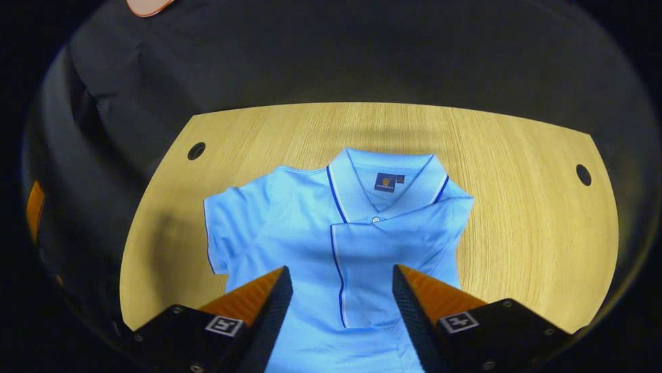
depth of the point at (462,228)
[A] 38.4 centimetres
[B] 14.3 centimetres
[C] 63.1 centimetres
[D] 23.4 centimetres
D
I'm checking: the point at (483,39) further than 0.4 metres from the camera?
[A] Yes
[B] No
B
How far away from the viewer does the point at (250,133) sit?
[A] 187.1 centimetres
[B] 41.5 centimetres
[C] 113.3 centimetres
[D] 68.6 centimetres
B
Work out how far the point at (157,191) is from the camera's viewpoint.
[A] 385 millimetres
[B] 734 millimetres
A
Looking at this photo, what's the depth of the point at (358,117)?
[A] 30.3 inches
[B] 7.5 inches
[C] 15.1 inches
C
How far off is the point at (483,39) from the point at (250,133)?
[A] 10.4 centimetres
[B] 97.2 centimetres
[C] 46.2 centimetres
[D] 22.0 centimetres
C
